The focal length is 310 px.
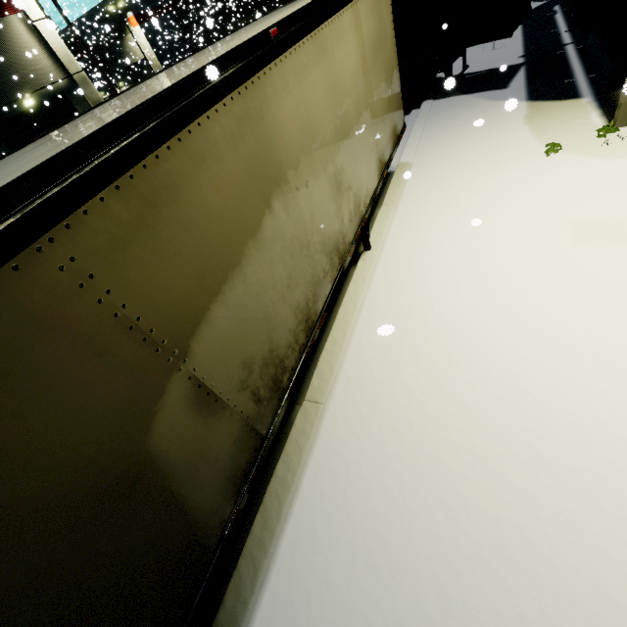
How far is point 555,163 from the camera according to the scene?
624cm

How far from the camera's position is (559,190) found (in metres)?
5.70

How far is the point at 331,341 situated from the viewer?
504cm

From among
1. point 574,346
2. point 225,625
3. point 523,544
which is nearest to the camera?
point 523,544

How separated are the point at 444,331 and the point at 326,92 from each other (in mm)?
3527

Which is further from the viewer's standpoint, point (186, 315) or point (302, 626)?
point (302, 626)

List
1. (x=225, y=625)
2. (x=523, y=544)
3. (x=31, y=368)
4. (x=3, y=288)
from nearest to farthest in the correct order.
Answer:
(x=3, y=288)
(x=31, y=368)
(x=523, y=544)
(x=225, y=625)

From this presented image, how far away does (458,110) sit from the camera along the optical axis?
9.38m

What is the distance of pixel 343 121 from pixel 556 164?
4782 mm

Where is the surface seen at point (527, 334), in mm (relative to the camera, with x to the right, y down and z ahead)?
(2793, 275, 4090)

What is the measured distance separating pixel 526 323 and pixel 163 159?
14.9 feet

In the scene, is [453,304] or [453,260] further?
[453,260]

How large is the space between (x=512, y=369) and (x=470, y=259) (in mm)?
2167

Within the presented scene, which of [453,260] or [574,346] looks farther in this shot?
[453,260]

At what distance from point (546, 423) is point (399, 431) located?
155 centimetres

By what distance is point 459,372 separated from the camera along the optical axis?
160 inches

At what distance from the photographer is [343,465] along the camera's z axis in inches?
149

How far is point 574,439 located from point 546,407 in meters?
0.38

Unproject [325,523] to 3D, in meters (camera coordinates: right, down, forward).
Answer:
(0.13, 2.30, 3.43)

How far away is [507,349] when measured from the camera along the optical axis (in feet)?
13.3

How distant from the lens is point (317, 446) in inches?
159

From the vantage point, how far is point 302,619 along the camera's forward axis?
2977 millimetres

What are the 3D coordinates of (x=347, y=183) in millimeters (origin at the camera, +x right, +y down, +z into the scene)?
(499, -1917, 4629)
